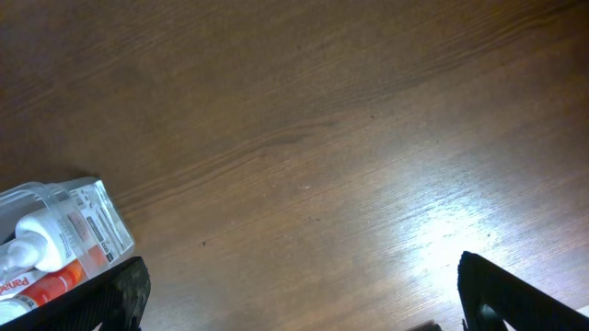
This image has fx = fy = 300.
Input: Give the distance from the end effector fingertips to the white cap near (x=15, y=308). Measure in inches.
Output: About 11.9 inches.
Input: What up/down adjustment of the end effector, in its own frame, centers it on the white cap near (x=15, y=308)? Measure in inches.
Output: 5.8 inches down.
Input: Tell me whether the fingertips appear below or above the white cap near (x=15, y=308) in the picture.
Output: Above.
